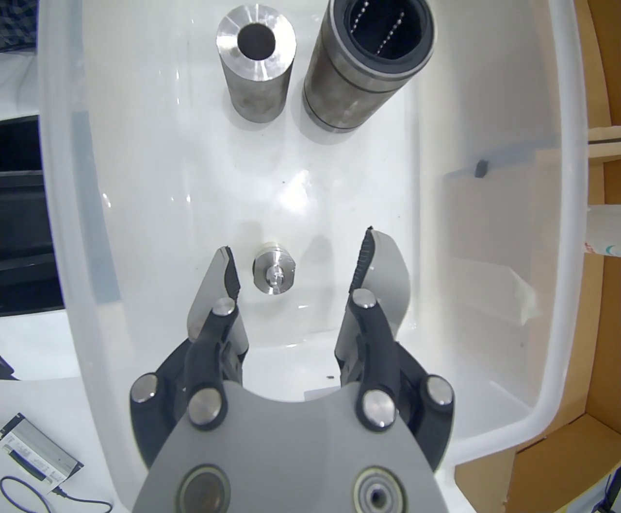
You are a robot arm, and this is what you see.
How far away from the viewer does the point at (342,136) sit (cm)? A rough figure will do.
Its depth is about 17 centimetres.
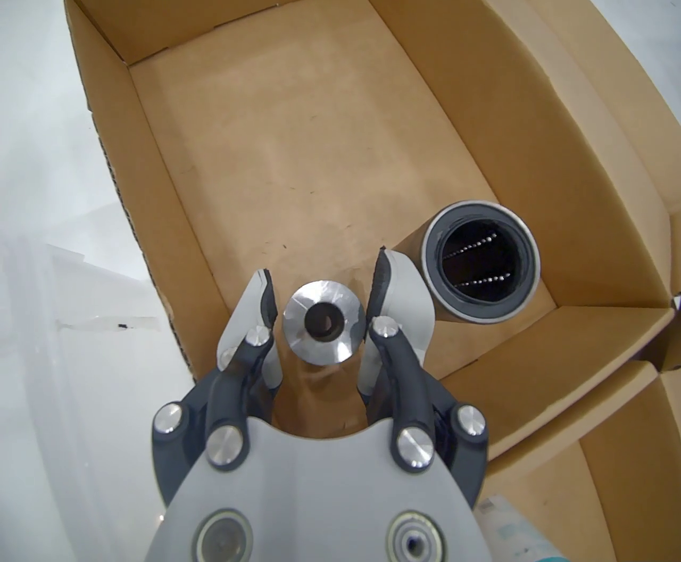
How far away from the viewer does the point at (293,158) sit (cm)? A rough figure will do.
Its depth is about 18 centimetres.
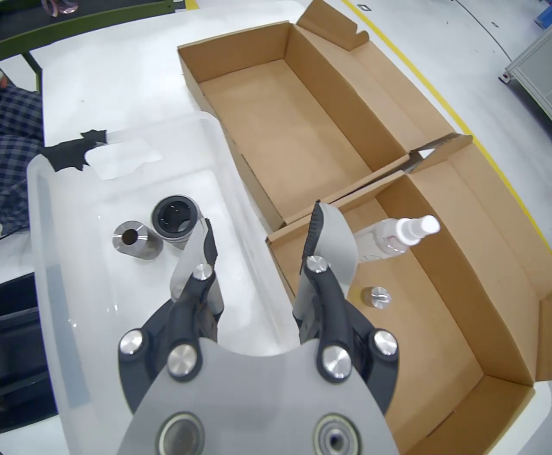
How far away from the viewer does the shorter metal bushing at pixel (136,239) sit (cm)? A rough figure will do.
Its depth is about 24 centimetres.
